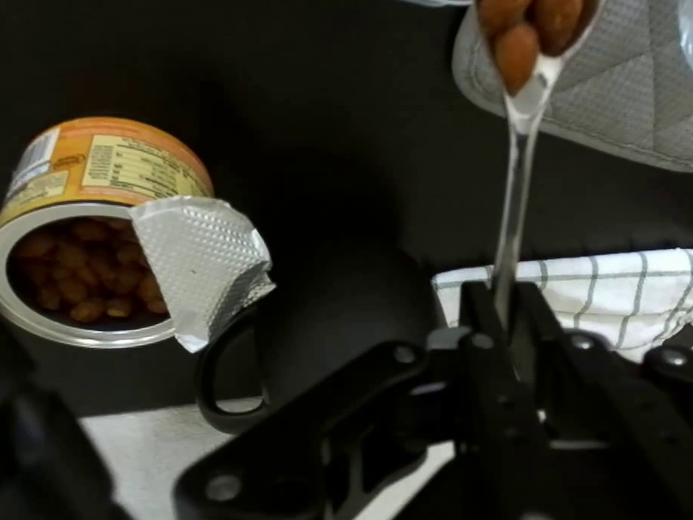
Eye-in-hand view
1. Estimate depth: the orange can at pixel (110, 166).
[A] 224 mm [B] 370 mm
[A]
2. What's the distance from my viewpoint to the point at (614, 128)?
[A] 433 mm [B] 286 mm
[B]
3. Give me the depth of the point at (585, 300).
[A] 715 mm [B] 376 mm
[B]
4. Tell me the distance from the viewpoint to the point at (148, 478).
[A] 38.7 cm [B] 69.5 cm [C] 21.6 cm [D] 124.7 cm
[A]
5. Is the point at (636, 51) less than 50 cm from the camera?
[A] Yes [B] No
[A]
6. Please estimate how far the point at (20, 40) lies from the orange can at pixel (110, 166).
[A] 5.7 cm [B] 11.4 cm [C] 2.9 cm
[A]
